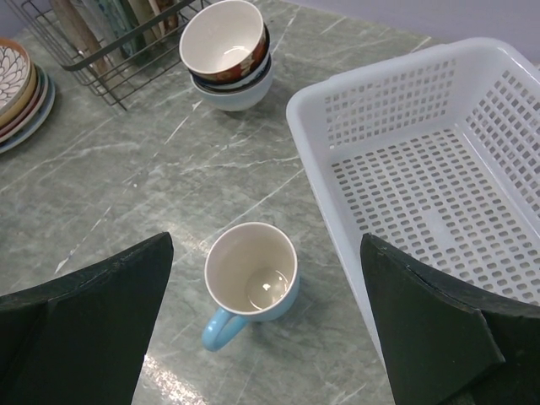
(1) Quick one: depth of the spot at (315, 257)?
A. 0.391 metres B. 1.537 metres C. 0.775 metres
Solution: A
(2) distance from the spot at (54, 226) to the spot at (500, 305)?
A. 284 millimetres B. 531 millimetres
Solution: B
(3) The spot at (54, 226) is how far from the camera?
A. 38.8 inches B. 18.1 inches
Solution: B
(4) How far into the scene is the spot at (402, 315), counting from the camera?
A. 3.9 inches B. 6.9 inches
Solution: A
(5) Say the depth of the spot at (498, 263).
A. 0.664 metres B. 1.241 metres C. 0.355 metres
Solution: C
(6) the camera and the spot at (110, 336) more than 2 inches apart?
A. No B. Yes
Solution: B
